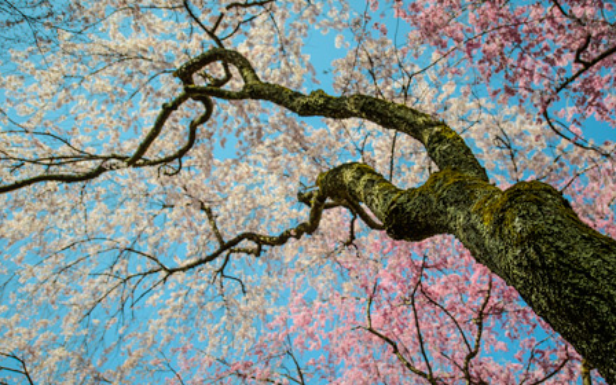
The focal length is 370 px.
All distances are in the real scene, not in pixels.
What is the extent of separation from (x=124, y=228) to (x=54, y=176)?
4.27 meters

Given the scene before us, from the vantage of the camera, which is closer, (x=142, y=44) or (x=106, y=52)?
(x=106, y=52)

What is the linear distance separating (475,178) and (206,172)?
704cm

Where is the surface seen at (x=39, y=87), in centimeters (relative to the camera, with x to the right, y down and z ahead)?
(-465, -181, 743)

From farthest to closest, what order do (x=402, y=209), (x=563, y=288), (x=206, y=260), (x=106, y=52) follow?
(x=106, y=52) > (x=206, y=260) > (x=402, y=209) > (x=563, y=288)

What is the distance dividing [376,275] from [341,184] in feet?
14.5

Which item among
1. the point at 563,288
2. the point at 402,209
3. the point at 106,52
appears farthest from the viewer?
the point at 106,52

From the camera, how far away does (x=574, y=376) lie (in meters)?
7.09

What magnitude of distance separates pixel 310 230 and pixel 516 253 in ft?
11.4

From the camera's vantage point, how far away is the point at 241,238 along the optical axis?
16.7ft

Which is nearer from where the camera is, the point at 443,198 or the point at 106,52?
the point at 443,198

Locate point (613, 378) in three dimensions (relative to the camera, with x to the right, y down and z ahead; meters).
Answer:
(0.90, 0.55, 0.93)

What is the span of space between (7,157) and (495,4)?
673 centimetres

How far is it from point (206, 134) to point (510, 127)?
6939mm

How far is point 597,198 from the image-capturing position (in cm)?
755

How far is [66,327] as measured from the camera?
292 inches

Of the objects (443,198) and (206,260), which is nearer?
(443,198)

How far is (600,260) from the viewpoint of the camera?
3.53 ft

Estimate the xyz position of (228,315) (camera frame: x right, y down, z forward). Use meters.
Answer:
(-1.47, 2.40, 7.22)

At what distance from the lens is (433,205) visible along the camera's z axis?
1.98 metres

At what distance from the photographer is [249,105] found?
7.83 meters

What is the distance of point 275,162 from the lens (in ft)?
28.7

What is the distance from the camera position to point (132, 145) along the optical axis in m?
8.34
